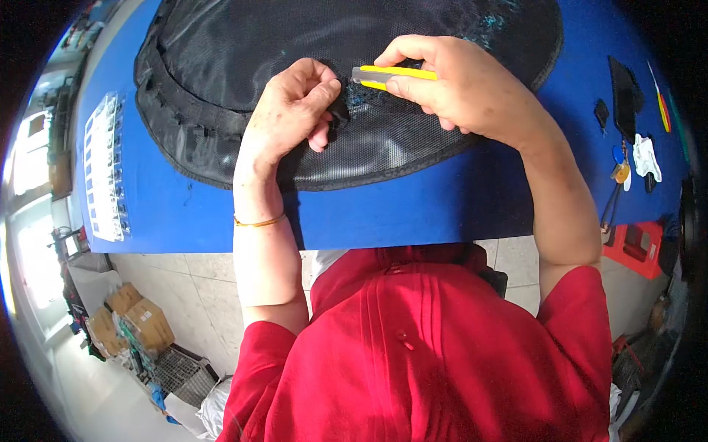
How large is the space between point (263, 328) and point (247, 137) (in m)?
0.229

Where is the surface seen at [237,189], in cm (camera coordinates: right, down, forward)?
(-12.2, -3.4, 21.4)

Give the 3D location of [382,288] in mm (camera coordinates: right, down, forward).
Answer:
(30, 68, 222)

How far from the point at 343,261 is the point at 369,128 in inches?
9.91

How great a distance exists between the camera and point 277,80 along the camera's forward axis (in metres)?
0.177

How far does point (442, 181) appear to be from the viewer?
0.797 feet

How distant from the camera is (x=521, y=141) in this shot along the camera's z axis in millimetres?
119

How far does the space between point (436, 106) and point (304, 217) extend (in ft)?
0.682

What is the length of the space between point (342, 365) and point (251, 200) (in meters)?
0.182

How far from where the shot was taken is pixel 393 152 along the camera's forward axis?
244 mm

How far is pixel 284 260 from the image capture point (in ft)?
0.893

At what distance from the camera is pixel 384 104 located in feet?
0.748

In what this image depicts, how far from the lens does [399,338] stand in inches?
6.89

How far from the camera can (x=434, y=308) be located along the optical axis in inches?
7.45

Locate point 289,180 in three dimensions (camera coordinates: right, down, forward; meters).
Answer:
(-0.081, -0.051, 0.275)

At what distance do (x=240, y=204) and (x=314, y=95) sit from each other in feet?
0.453

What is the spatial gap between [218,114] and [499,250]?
3.821ft

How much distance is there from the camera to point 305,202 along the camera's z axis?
28.4cm
